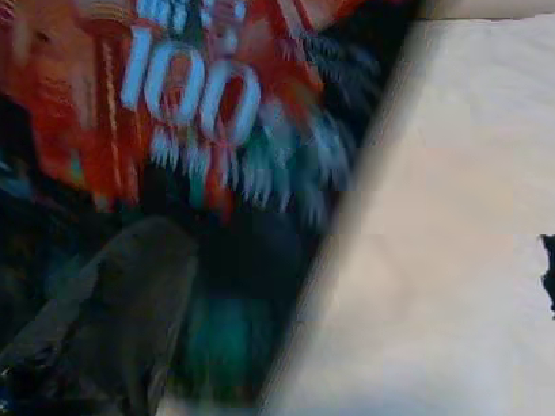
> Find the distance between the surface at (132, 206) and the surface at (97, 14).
6.4 centimetres
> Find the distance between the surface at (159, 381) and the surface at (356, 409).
25.5 centimetres
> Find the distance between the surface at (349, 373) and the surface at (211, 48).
23.3 centimetres
